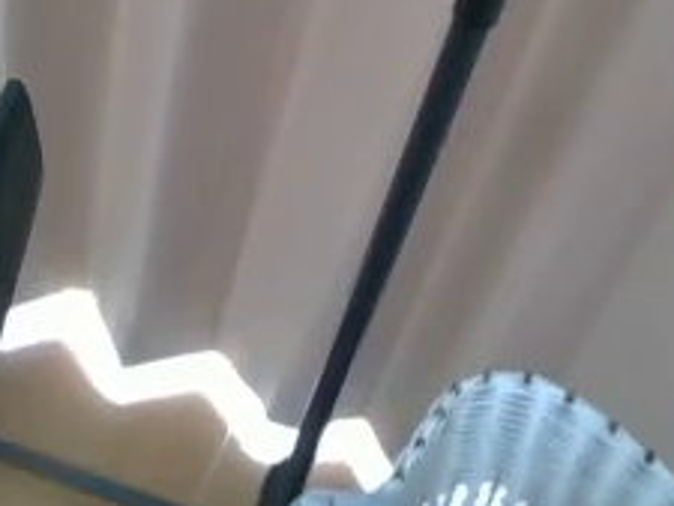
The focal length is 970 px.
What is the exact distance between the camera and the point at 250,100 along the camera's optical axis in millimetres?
916

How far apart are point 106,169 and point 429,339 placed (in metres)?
0.403

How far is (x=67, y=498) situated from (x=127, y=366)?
17.7cm

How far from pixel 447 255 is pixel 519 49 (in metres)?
0.262

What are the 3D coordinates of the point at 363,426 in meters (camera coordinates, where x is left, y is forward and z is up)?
(-0.031, 1.177, -0.203)

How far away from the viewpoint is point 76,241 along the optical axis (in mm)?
1106

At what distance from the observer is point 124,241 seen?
3.593 feet

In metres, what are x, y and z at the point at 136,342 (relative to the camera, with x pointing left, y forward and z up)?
(0.233, 1.141, -0.102)

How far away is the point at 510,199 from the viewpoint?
3.167 ft

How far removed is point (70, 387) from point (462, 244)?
1.513 feet

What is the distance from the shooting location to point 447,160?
94.2 centimetres

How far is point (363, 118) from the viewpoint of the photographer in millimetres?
915

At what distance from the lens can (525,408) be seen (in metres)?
0.760

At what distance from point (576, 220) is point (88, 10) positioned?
0.511 meters

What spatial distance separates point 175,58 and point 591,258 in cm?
46.2

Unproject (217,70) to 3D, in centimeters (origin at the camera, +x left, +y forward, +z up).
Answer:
(11.2, 90.1, 17.1)

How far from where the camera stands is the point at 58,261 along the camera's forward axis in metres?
1.121

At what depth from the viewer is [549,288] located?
1.040 meters
